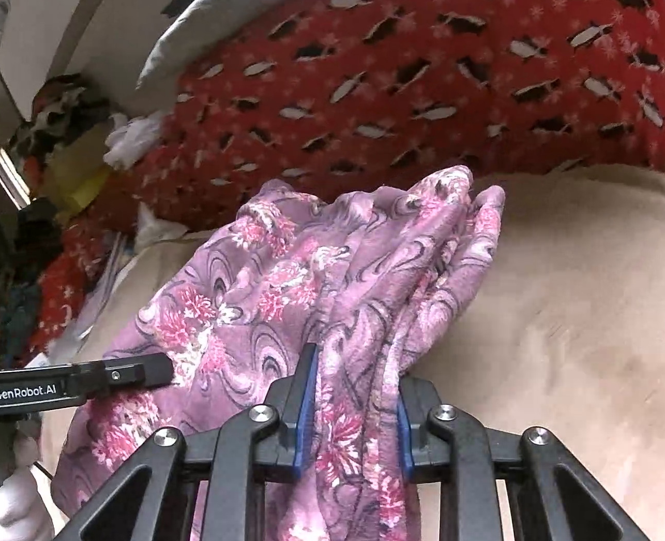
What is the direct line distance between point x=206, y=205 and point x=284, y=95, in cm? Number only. 31.0
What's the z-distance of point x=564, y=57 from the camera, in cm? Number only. 20.8
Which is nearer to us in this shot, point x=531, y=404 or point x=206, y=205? point x=531, y=404
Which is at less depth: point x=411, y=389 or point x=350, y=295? point x=411, y=389
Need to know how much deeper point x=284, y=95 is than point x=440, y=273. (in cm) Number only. 25.3
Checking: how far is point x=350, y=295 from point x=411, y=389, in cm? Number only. 4.5
